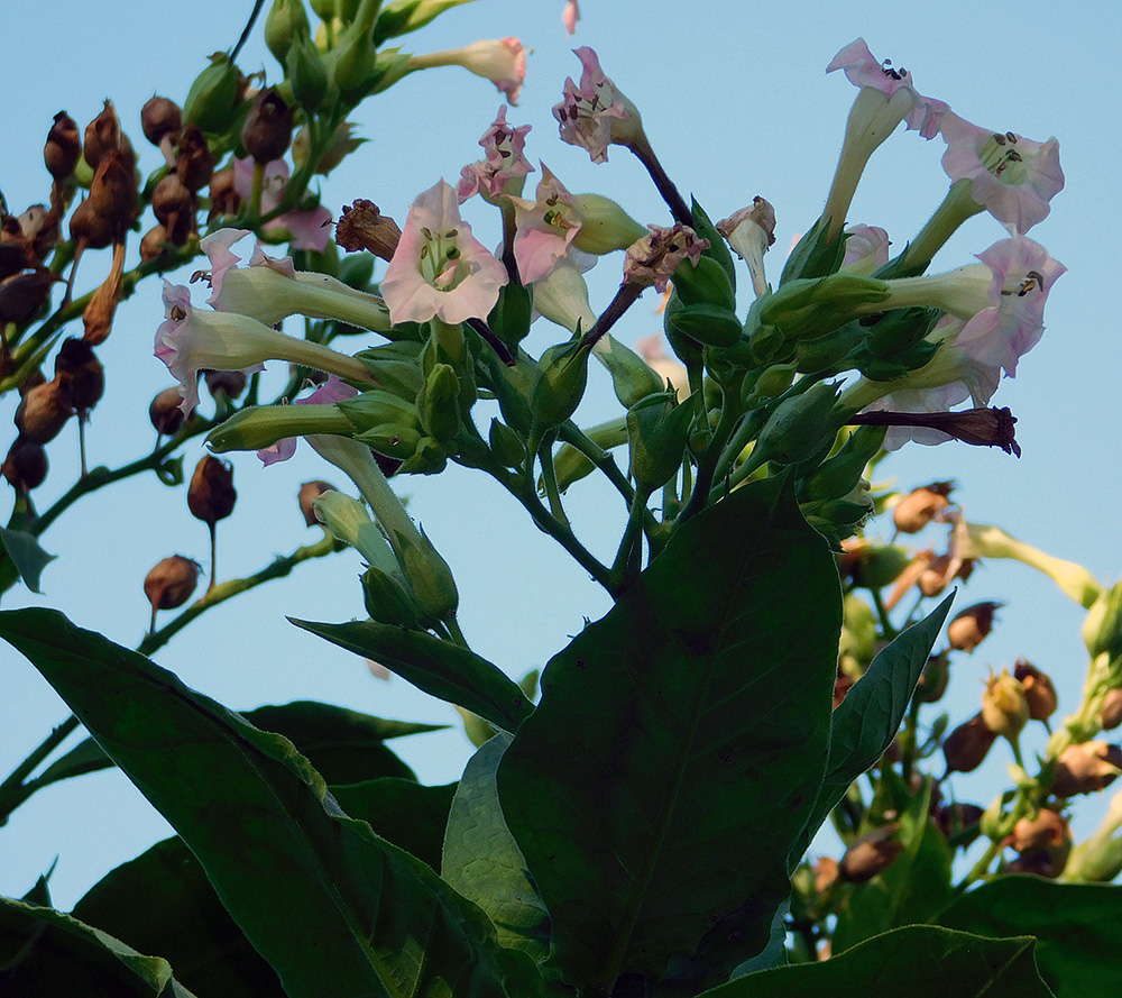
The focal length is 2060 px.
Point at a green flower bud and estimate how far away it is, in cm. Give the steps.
Pixel: (658, 438)
Edge pixels: (646, 488), (669, 391)
Span in the image = √((669 − 646)² + (488 − 391)²) = 100 px
True span ≈ 2.0 cm
Distance from the camera = focal length × true span ÷ span in the image = 2060 × 2.0 ÷ 100 = 41.2 cm
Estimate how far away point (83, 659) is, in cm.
39.7
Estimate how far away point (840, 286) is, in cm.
41.3
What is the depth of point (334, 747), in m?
0.553
